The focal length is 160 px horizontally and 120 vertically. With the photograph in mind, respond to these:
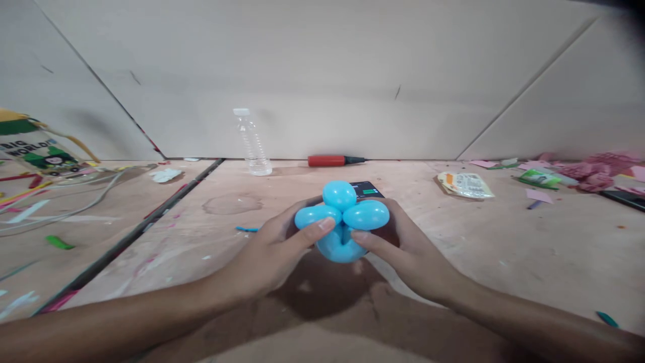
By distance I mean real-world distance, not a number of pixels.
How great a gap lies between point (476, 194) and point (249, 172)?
63.3 centimetres

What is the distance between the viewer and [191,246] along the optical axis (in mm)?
264

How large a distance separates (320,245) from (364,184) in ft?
1.00

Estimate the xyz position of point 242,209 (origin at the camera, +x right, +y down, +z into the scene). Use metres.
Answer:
(-0.186, 0.086, 0.347)

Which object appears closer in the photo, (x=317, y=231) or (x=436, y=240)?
(x=317, y=231)

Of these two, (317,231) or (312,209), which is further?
(312,209)

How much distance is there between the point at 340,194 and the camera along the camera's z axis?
20.0 cm

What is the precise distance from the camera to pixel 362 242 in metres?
0.16

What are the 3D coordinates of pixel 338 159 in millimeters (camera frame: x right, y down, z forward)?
(25, -86, 543)

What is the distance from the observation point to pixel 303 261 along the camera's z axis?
24.8 cm

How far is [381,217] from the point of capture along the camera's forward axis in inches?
7.15

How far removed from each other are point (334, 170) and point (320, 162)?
59 millimetres

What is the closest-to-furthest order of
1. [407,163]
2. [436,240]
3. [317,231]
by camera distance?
[317,231] → [436,240] → [407,163]

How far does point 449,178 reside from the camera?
507mm

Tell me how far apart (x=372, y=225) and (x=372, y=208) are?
0.03 meters

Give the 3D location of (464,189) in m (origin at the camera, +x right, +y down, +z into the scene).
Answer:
(0.387, 0.039, 0.472)

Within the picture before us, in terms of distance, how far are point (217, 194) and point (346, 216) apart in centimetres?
35.5

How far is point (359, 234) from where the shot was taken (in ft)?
0.55

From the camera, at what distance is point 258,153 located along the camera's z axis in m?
0.44

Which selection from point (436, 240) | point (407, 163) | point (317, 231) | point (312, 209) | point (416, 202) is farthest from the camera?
point (407, 163)

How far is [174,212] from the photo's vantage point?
0.34m

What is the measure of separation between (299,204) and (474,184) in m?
0.55

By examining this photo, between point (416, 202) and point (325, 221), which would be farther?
point (416, 202)
